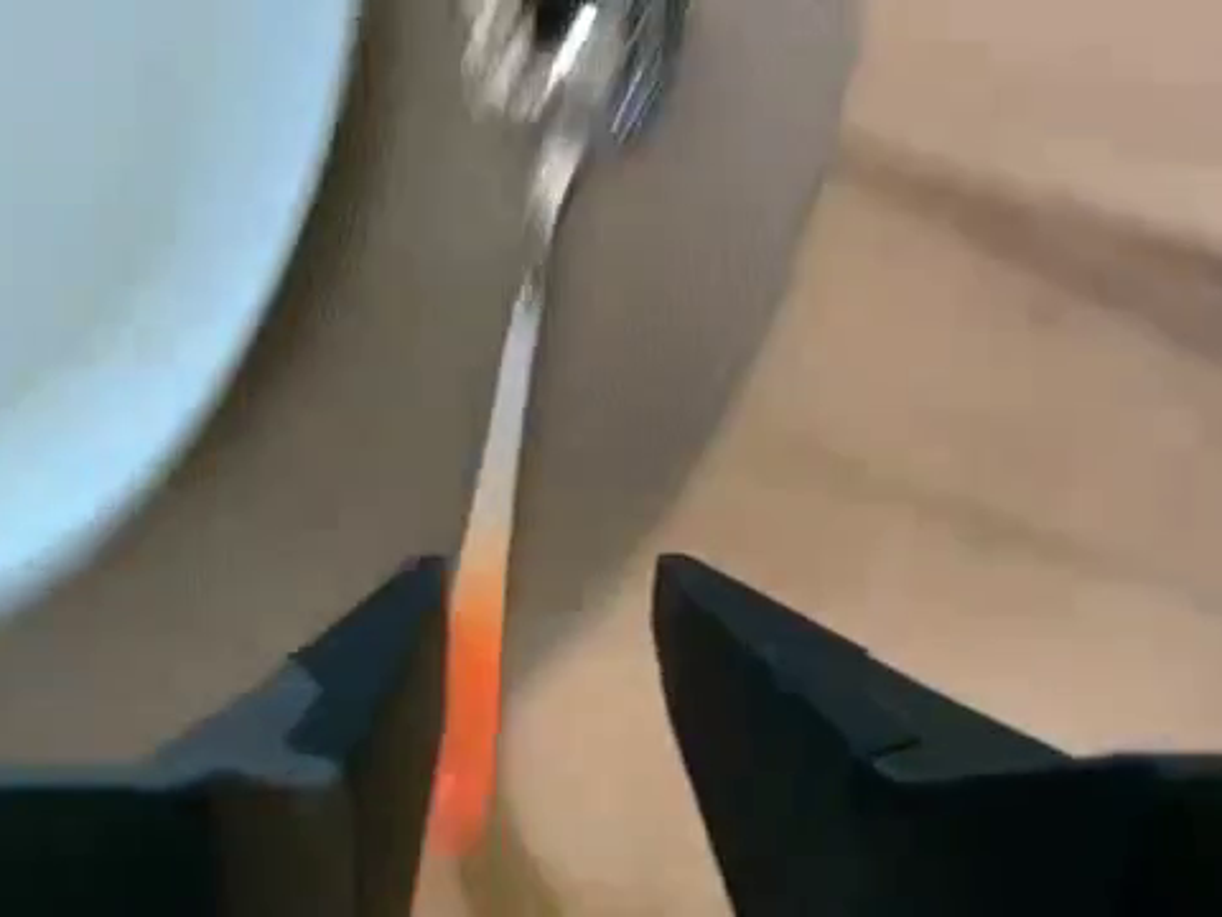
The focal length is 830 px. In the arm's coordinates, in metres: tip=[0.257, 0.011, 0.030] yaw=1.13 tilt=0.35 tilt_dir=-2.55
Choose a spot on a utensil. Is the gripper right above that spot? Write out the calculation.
Utensil: pixel (507, 485)
Spot straight below the gripper: (624, 530)
Error right in the image: about -0.021 m
Error up in the image: about 0.007 m
Image right, in the arm's axes = (cos(yaw), sin(yaw)) = (cos(1.13), sin(1.13)) = (0.427, 0.904)
Image up, in the arm's axes = (-sin(yaw), cos(yaw)) = (-0.904, 0.427)
Move = error right * image right + error up * image up = -0.021 * (0.427, 0.904) + 0.007 * (-0.904, 0.427) = (-0.015, -0.016) m
Target = tip + move = (0.257, 0.011) + (-0.015, -0.016) = (0.242, -0.005) m
Distance to move = sqrt((-0.015)^2 + (-0.016)^2) = 0.022 m
Lined up (within 0.02 m)? 0.022 >= 0.02, so no
